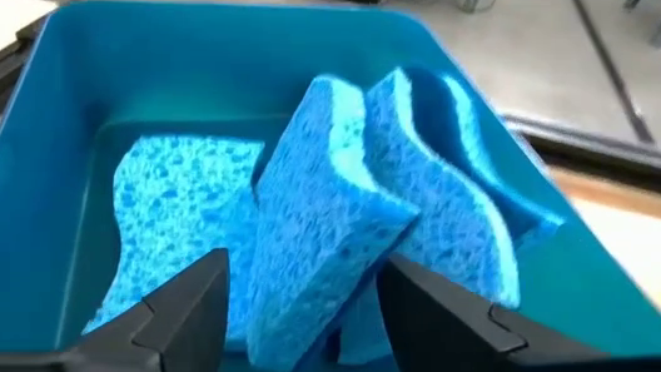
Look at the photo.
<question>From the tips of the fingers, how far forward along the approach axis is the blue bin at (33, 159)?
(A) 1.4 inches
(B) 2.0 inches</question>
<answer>B</answer>
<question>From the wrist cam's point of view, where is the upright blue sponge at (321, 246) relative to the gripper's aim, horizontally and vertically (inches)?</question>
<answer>0.1 inches right / 0.2 inches up</answer>
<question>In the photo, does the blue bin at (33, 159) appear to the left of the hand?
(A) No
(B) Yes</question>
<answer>B</answer>
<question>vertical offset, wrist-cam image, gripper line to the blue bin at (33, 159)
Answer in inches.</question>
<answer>0.7 inches up</answer>
